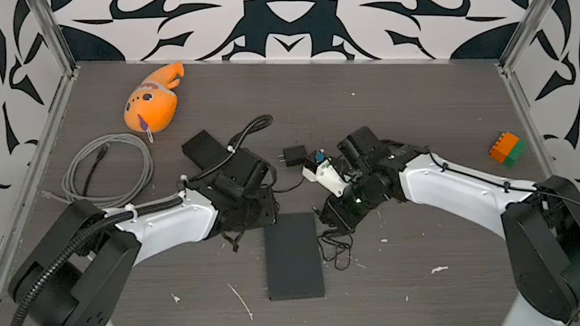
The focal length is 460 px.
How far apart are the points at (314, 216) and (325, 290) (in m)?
0.138
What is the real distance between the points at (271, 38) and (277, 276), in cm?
61.8
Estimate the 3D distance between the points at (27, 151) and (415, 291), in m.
0.917
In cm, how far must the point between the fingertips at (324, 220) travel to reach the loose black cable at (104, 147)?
51.8
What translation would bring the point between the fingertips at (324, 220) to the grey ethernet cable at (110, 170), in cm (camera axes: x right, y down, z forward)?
-45.8, -8.4, 11.4
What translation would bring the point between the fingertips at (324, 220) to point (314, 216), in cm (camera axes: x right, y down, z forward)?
-1.7, -0.6, 0.9
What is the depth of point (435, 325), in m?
0.829
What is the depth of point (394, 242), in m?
0.925
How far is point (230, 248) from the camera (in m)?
0.773
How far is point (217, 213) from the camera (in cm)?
65.3
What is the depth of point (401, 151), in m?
0.711
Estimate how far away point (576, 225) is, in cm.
49.5
